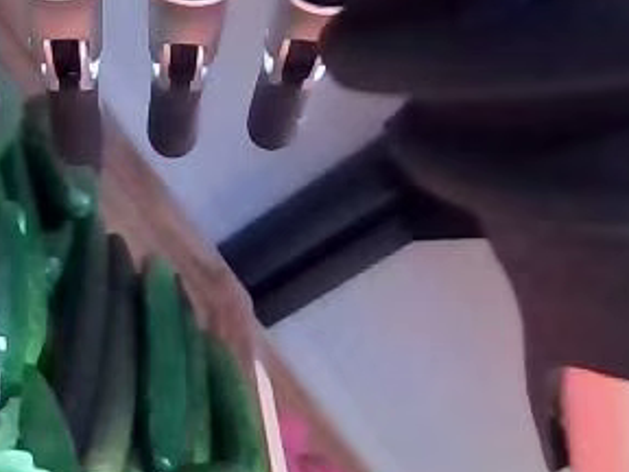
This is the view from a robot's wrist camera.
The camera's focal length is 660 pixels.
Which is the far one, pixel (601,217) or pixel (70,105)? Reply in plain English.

Of pixel (601,217) and pixel (70,105), the one with the larger depth is pixel (70,105).

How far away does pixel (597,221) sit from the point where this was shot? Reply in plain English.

The camera is separated from pixel (597,221) by 7.1 cm.

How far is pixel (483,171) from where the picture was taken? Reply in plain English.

The camera sees pixel (483,171) at a depth of 7.4 cm.

